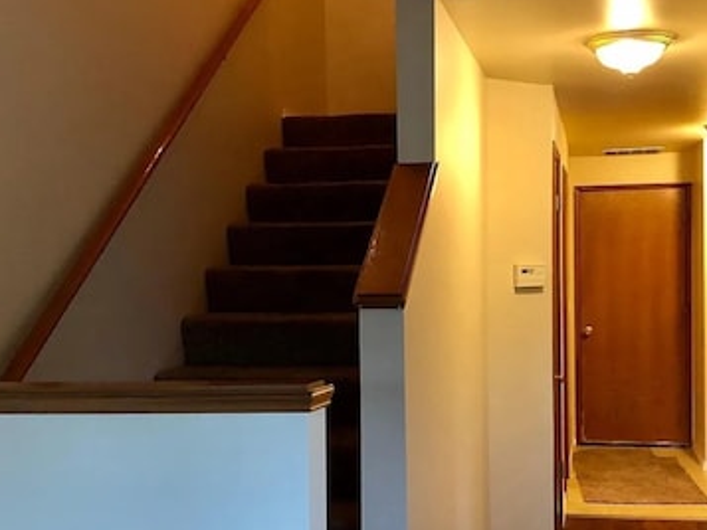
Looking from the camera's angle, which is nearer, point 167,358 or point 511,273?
point 167,358

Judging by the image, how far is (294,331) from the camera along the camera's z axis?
10.8 ft

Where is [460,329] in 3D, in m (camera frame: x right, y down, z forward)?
(0.36, 0.22, 3.16)

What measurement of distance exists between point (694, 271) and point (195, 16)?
428 centimetres

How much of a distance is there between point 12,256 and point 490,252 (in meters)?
2.12

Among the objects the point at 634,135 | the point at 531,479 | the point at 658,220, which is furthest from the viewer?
the point at 658,220

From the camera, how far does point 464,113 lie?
10.7 ft

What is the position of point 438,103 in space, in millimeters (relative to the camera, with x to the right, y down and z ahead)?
(243, -455, 2697)

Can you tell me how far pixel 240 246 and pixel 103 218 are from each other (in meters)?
0.99

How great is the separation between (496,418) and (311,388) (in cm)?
262

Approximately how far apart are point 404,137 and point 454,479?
110cm

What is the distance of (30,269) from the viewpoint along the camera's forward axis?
2529mm

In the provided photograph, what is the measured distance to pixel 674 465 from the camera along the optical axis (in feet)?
20.4

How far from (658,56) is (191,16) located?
68.8 inches

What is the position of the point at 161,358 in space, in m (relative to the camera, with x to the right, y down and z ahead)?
(-0.65, 0.32, 3.25)

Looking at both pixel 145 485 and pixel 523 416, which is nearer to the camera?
pixel 145 485

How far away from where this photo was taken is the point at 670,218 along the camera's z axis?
6760mm

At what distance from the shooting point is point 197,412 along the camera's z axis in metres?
1.46

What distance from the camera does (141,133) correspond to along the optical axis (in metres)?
3.23

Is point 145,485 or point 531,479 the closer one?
point 145,485

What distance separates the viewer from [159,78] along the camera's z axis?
3.40 m

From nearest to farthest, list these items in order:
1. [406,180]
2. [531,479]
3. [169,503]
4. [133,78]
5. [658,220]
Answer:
[169,503] < [406,180] < [133,78] < [531,479] < [658,220]

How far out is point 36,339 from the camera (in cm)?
244
